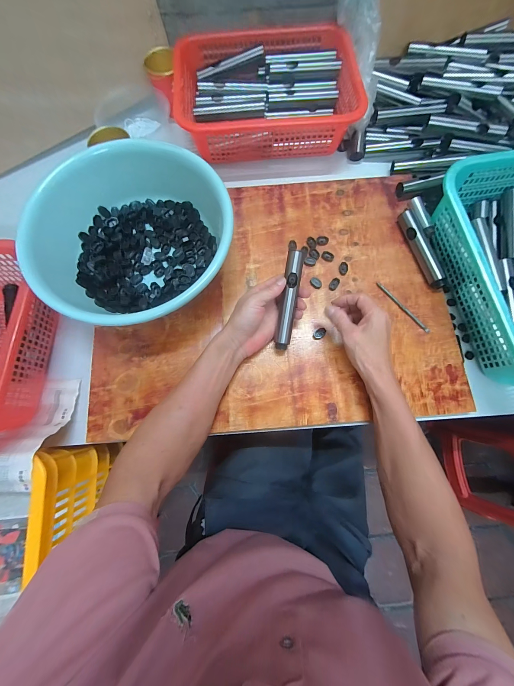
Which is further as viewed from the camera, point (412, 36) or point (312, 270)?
point (412, 36)

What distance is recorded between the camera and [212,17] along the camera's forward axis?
1.520 ft

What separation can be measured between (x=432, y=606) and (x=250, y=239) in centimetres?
54.7

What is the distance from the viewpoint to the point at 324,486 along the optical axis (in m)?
0.550

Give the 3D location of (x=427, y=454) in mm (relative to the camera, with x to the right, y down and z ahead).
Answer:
(219, 143, 312)

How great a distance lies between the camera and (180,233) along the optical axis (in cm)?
44.2

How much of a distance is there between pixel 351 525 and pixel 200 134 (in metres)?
0.802

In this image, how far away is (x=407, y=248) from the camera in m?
0.443

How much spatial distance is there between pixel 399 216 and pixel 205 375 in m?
0.451

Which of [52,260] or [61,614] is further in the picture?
[52,260]

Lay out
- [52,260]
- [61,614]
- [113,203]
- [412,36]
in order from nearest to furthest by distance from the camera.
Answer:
1. [61,614]
2. [52,260]
3. [113,203]
4. [412,36]

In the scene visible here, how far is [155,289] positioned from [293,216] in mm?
291

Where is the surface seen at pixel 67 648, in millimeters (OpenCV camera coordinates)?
(-132, 212, 168)

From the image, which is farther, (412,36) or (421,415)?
(412,36)

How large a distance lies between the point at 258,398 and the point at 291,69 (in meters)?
0.630

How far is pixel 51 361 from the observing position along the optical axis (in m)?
0.414

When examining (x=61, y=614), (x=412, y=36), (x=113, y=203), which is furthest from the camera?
(x=412, y=36)

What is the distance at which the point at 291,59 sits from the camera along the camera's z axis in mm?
466

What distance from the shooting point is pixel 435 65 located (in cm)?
45.3

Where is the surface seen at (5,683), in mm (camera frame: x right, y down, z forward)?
(-155, 209, 149)

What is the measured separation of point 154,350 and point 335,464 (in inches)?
19.78

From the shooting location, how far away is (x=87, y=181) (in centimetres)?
39.5

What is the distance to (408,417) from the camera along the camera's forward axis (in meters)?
0.323
